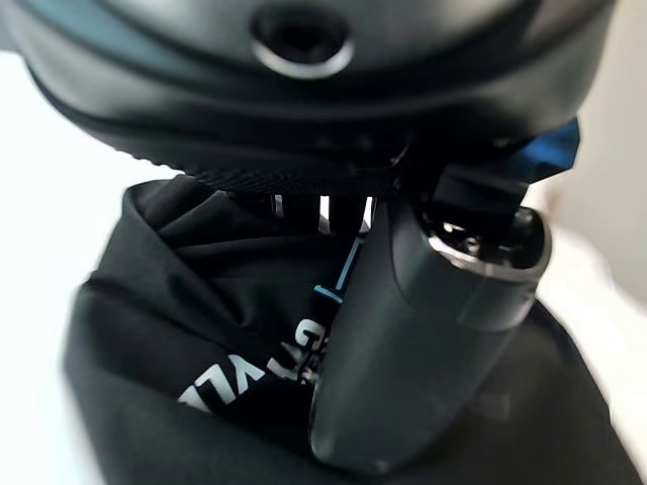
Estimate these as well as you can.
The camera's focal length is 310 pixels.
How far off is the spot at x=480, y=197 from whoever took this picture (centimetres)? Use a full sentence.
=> The spot at x=480, y=197 is at a depth of 6.3 cm.
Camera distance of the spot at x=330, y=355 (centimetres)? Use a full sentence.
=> Seen from the camera, the spot at x=330, y=355 lies at a depth of 9.1 cm.
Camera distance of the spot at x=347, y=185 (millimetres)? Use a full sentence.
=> The spot at x=347, y=185 lies at roughly 75 mm from the camera.
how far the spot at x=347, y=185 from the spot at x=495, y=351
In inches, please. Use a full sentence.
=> From the spot at x=347, y=185 to the spot at x=495, y=351 it is 2.0 in.
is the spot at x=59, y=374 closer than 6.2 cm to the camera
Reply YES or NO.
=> NO
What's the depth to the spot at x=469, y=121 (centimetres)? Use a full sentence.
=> The z-distance from the camera to the spot at x=469, y=121 is 5.4 cm.
